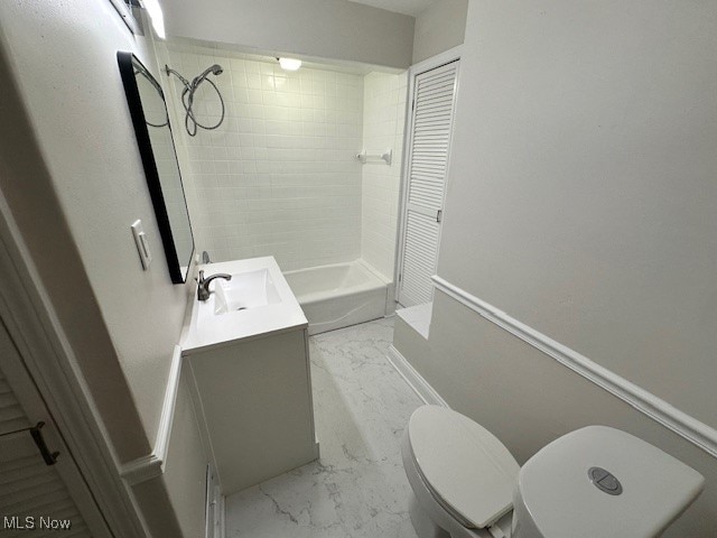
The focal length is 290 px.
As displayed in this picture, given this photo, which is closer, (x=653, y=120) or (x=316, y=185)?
(x=653, y=120)

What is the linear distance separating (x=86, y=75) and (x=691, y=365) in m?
1.50

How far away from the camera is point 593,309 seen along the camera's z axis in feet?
2.84

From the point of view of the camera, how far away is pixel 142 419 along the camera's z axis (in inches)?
23.4

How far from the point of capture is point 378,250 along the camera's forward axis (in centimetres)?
282

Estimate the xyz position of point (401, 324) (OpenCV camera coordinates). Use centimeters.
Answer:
(29, 37, 192)

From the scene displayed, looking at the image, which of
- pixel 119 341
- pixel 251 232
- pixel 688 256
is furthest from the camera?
pixel 251 232

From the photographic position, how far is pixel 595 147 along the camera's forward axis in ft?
2.64

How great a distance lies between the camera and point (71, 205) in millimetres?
450

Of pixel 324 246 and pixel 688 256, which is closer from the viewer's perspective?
pixel 688 256

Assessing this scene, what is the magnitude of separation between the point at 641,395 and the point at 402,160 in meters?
1.93

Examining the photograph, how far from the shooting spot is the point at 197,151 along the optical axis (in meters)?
2.22

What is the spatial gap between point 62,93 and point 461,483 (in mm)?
1317

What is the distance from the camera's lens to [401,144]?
7.25ft

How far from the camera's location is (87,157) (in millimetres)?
530

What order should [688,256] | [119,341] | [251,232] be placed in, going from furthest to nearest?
[251,232] → [688,256] → [119,341]

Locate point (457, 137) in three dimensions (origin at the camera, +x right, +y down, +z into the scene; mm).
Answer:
(429, -570, 1236)

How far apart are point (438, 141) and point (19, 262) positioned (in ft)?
6.55

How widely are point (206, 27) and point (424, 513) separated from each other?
8.23 feet

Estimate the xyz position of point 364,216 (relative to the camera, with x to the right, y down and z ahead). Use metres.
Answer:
(0.06, -0.54, 2.95)

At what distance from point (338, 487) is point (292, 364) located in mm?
650

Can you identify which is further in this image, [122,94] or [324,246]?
[324,246]

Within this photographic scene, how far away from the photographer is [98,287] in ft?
1.61
